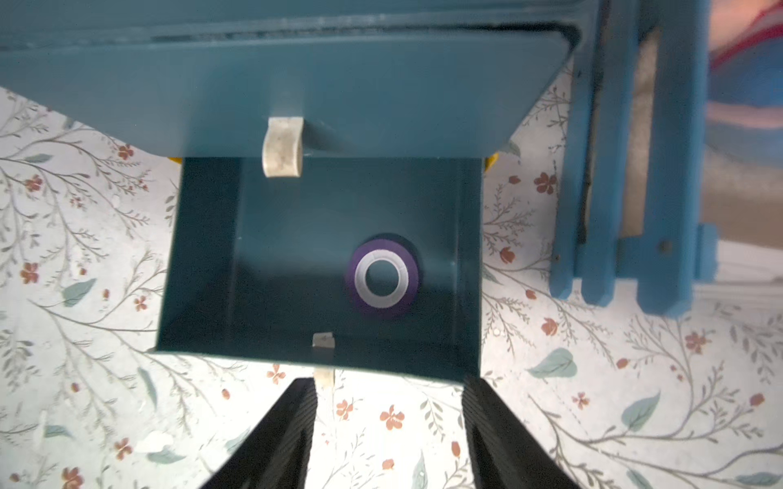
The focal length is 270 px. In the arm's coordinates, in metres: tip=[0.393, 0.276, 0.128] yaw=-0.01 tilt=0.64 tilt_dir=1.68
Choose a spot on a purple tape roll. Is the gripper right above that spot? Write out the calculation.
Purple tape roll: at (379, 250)
Where the gripper would land: (402, 338)
Gap right in the image: about -0.018 m
Gap up in the image: about 0.061 m
Image right, in the arm's axes = (cos(yaw), sin(yaw)) = (cos(-0.01), sin(-0.01)) = (1.000, -0.010)
Image up, in the arm's axes = (-sin(yaw), cos(yaw)) = (0.010, 1.000)
Move = gap right * image right + gap up * image up = -0.018 * (1.000, -0.010) + 0.061 * (0.010, 1.000) = (-0.017, 0.061) m
Goal = tip + move = (0.393, 0.276) + (-0.017, 0.061) = (0.376, 0.337) m
Length of the move = sqrt((-0.017)^2 + 0.061^2) = 0.063 m
Lined up (within 0.02 m)? 0.063 >= 0.02, so no
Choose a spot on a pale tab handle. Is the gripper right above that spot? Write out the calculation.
Pale tab handle: at (284, 133)
Where the gripper would land: (402, 338)
Gap right in the image: about -0.042 m
Gap up in the image: about 0.090 m
Image right, in the arm's axes = (cos(yaw), sin(yaw)) = (cos(-0.01), sin(-0.01)) = (1.000, -0.010)
Image up, in the arm's axes = (-sin(yaw), cos(yaw)) = (0.010, 1.000)
Move = gap right * image right + gap up * image up = -0.042 * (1.000, -0.010) + 0.090 * (0.010, 1.000) = (-0.041, 0.090) m
Goal = tip + move = (0.393, 0.276) + (-0.041, 0.090) = (0.352, 0.366) m
Length of the move = sqrt((-0.041)^2 + 0.090^2) = 0.099 m
Lined up (within 0.02 m)? 0.099 >= 0.02, so no
